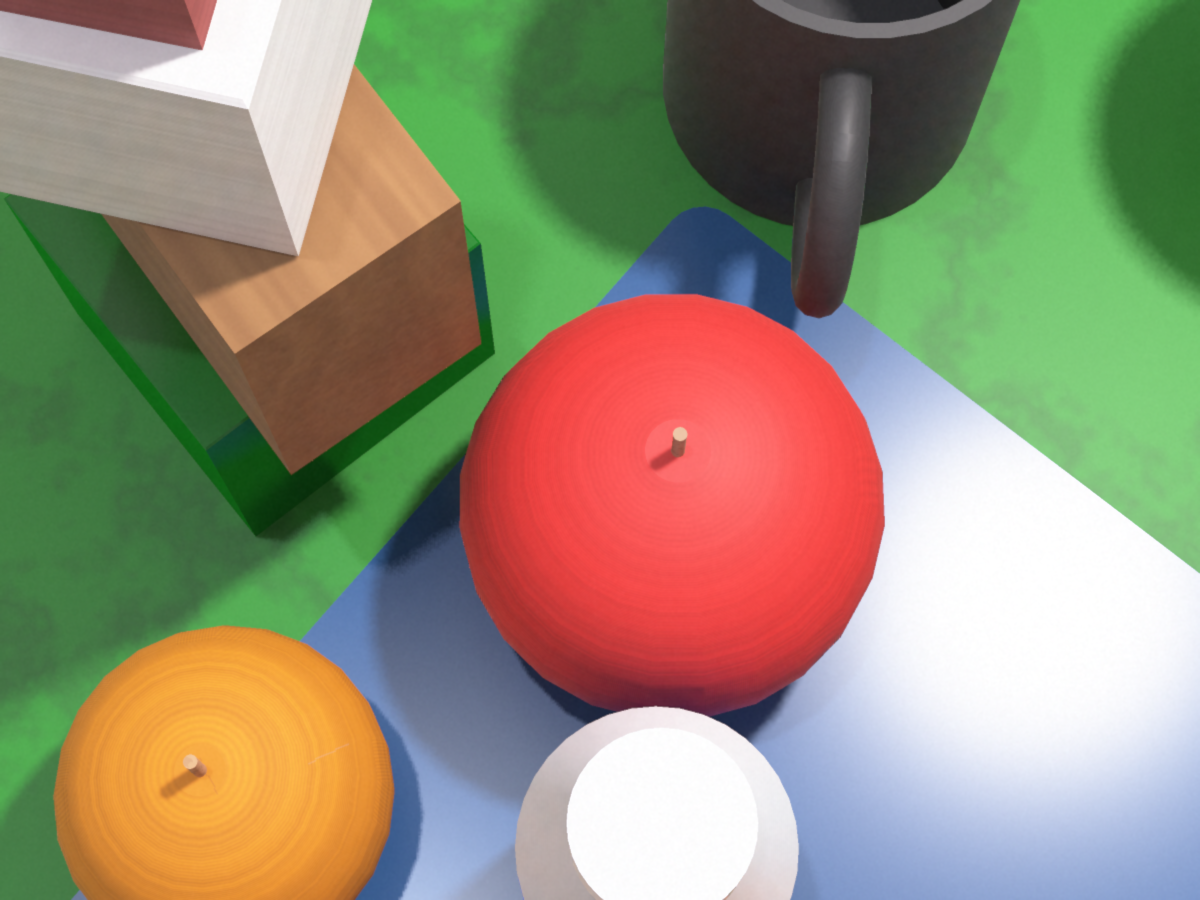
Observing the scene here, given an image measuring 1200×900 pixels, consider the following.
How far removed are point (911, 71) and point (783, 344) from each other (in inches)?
2.25

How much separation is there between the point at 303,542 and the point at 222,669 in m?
0.067

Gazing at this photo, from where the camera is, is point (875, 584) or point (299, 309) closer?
point (299, 309)

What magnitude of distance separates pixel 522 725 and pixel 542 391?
8.4cm

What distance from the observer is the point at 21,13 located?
30.4cm

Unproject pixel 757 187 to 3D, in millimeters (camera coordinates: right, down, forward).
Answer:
(34, -56, 485)

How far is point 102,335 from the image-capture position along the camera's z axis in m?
0.460

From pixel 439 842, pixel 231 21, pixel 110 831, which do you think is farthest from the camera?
pixel 439 842

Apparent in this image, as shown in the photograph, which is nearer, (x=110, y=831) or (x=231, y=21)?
(x=231, y=21)

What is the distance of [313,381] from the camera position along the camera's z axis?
382 millimetres

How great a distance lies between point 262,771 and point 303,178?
11.8cm

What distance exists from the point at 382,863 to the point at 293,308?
150 millimetres

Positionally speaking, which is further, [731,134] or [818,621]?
[731,134]

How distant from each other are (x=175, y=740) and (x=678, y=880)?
105mm

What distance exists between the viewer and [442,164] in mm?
502

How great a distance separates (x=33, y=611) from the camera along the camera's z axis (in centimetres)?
47.3

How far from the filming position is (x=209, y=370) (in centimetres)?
42.0

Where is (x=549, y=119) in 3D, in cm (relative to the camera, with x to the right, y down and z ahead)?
(-1.1, -7.4, 50.6)

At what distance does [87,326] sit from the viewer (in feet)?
1.609

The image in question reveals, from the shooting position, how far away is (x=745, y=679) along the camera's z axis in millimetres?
417

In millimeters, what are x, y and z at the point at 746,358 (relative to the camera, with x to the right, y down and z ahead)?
(27, -17, 415)

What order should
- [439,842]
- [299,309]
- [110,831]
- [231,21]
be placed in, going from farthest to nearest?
[439,842]
[110,831]
[299,309]
[231,21]

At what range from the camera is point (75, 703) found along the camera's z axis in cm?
46.8
